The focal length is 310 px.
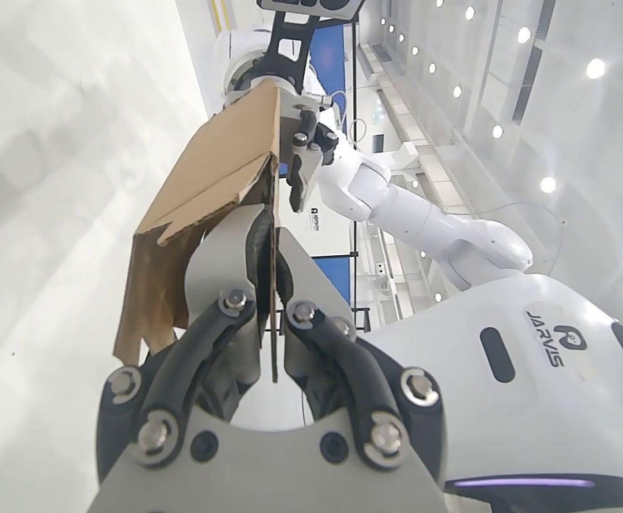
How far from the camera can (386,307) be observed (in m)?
5.529

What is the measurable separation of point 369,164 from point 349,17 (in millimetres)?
351

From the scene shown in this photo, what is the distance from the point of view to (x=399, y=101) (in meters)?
6.629

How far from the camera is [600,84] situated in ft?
11.469

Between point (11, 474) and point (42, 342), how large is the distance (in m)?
0.098

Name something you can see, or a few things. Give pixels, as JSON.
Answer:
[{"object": "carton", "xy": [214, 177]}]

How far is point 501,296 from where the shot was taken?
1.458 feet

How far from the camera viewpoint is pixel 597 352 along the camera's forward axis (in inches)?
14.29

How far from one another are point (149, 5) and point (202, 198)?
49.4cm

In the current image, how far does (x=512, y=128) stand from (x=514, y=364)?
5.664m

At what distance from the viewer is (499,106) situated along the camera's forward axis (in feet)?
16.118

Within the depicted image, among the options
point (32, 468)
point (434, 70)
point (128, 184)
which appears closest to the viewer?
point (32, 468)

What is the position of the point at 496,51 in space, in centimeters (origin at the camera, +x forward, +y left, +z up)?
(466.7, -288.7, 316.6)

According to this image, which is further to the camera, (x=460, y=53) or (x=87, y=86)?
(x=460, y=53)

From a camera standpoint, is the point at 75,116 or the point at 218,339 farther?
the point at 75,116

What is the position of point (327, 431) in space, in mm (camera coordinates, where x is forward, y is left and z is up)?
(64, -3, -35)

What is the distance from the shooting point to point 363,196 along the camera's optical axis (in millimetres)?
536

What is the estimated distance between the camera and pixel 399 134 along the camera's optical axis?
6.544 meters
